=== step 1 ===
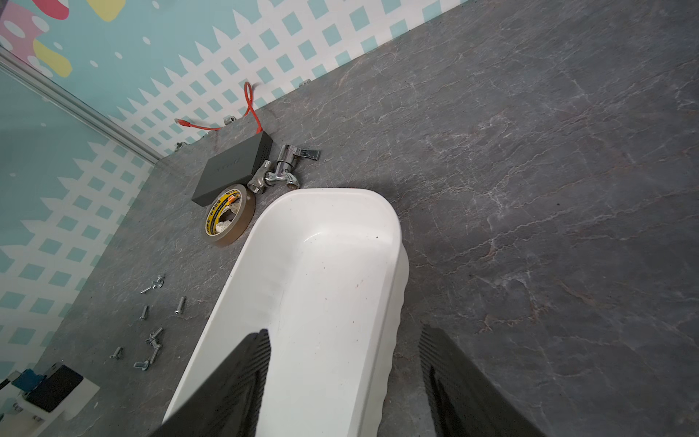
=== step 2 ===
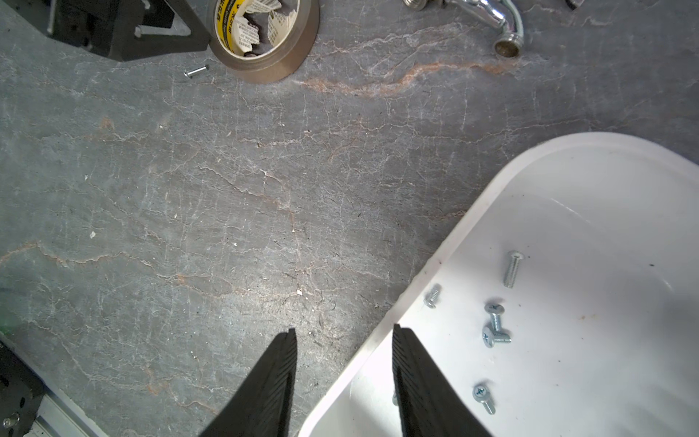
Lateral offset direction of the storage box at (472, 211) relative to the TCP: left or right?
right
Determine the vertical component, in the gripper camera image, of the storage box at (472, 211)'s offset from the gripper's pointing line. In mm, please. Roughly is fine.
up by 35
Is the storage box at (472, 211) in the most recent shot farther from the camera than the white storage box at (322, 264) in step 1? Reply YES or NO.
NO.
